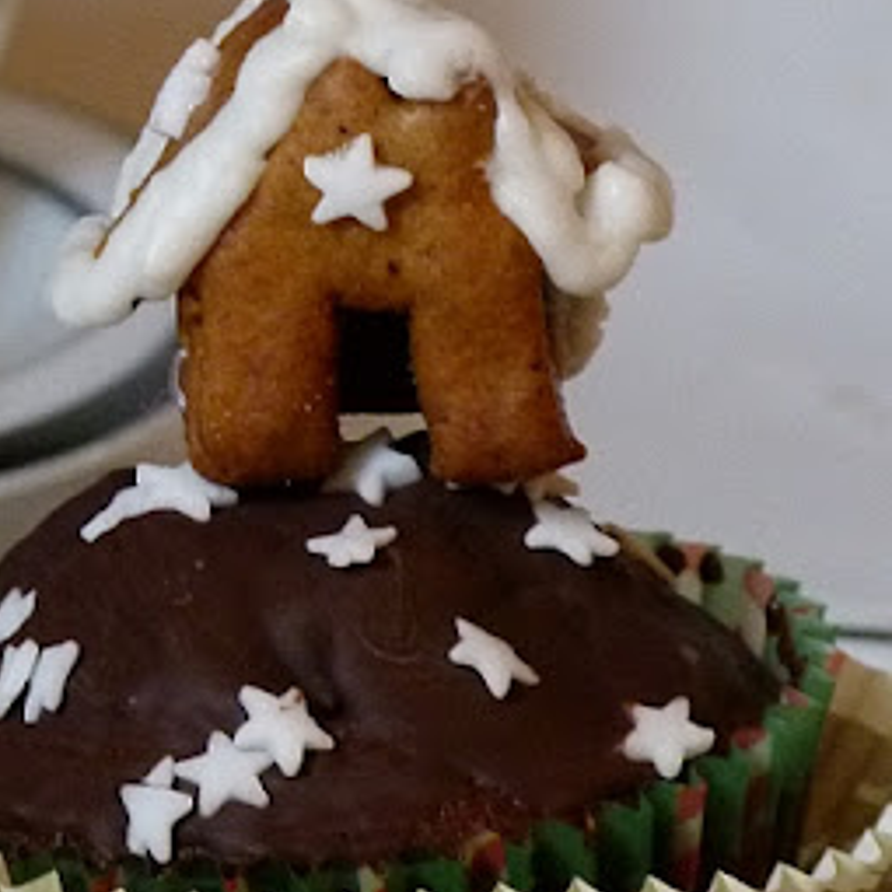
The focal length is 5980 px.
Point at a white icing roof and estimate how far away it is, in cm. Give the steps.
Pixel: (274, 96)
Edge pixels: (134, 152), (624, 138)
Apparent span = √((624 − 134)² + (152 − 138)²) = 490 px
Actual span ≈ 3.1 cm
Distance = focal length × actual span / apparent span = 5980 × 3.1 / 490 = 37.8 cm
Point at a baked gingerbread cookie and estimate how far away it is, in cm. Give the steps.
Pixel: (369, 236)
Edge pixels: (124, 173), (599, 299)
Apparent span = √((599 − 124)² + (299 − 173)²) = 491 px
Actual span ≈ 3.2 cm
Distance = focal length × actual span / apparent span = 5980 × 3.2 / 491 = 39.0 cm
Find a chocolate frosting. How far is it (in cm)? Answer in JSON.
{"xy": [348, 673], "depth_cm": 38.1}
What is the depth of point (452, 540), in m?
0.387
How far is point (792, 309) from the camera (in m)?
0.579
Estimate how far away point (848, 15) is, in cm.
63.5
